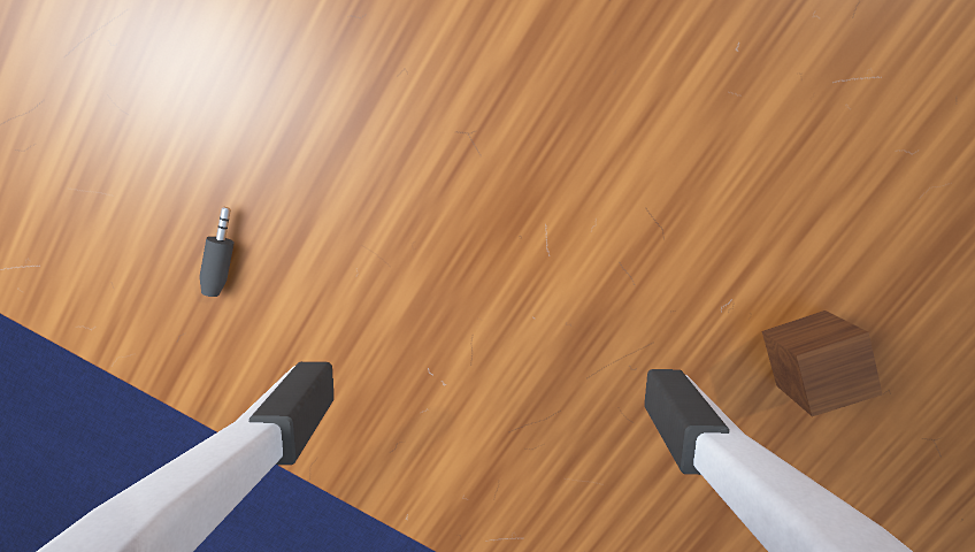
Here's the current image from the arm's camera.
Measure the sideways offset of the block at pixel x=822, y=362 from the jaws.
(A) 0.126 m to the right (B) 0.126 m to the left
A
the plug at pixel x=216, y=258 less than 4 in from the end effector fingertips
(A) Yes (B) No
B
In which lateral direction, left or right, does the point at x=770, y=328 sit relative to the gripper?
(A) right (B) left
A
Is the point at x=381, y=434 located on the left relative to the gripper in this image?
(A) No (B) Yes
B
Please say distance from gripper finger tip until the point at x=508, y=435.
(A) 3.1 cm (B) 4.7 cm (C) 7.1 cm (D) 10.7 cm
D
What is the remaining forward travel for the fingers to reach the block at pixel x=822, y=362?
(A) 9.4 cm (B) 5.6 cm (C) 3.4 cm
B
